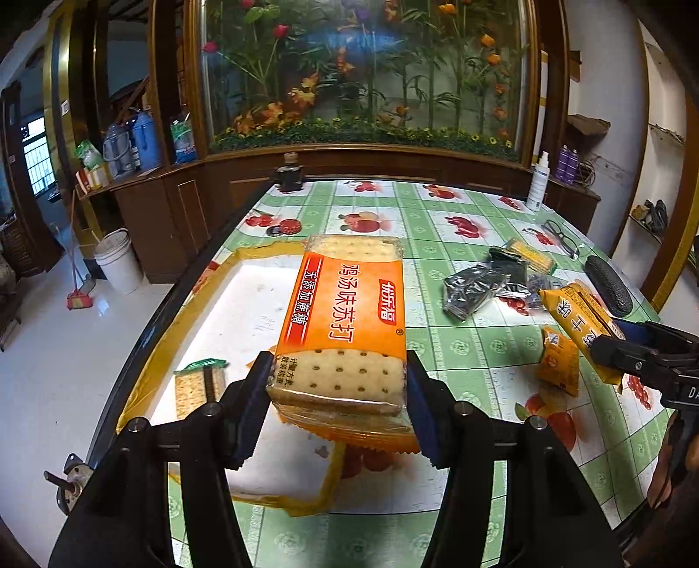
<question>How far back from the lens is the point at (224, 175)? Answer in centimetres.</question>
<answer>~126.2cm</answer>
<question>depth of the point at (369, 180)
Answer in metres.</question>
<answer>~0.654m</answer>
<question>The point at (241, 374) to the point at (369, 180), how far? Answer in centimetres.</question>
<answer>~57.3cm</answer>
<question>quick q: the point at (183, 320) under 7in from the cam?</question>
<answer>no</answer>
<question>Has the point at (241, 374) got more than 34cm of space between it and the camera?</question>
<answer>no</answer>
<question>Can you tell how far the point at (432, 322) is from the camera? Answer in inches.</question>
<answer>~11.5in</answer>
